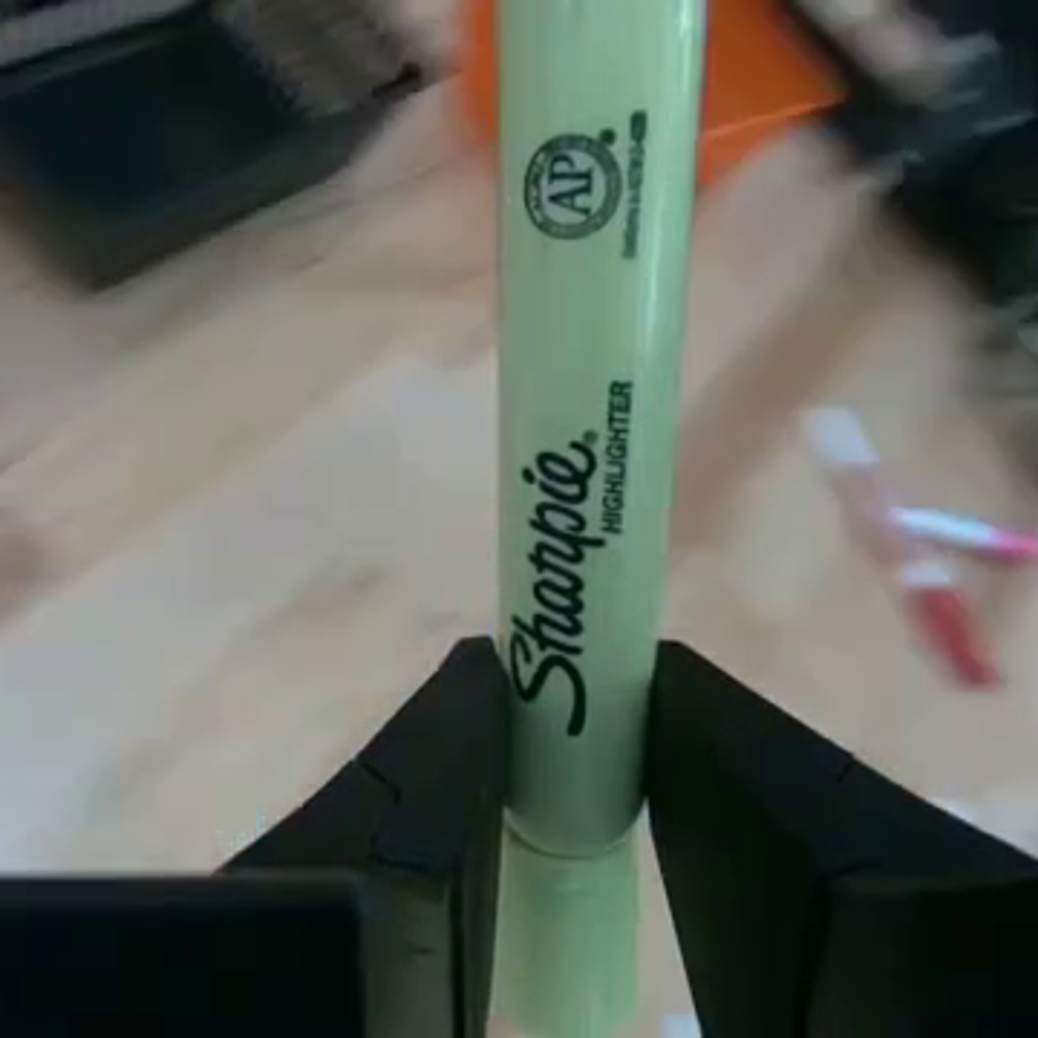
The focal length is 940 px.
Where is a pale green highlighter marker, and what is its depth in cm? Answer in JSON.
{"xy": [572, 433], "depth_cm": 8.4}
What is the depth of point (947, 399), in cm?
46.5
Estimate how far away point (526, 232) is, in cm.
8.0
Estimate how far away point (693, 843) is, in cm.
8.4
